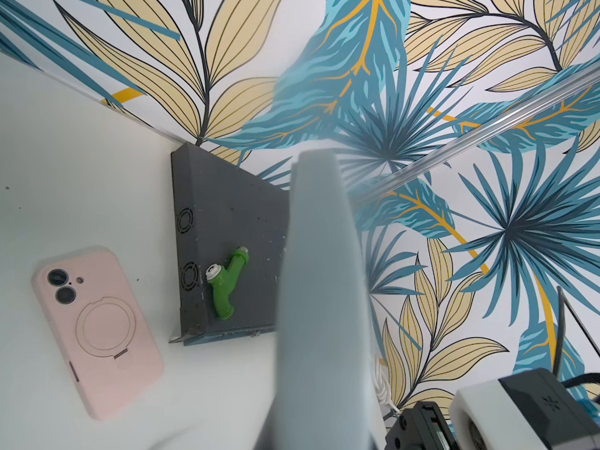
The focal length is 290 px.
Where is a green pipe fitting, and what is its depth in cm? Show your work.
Position in the image: (221, 277)
Opposite edges: (206, 275), (236, 284)
Size in the image = sqrt((236 - 206)**2 + (284 - 275)**2) = 31 px
Real size ~ 4.1 cm
Depth = focal length * real size / size in the image = 290 * 4.1 / 31 = 38.4 cm
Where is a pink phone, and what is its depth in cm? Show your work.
Position in the image: (82, 289)
Opposite edges: (67, 258), (131, 401)
Size in the image = sqrt((131 - 67)**2 + (401 - 258)**2) = 157 px
Real size ~ 15.1 cm
Depth = focal length * real size / size in the image = 290 * 15.1 / 157 = 27.9 cm
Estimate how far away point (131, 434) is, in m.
0.28
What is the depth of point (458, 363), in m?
0.71
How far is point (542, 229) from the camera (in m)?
0.69
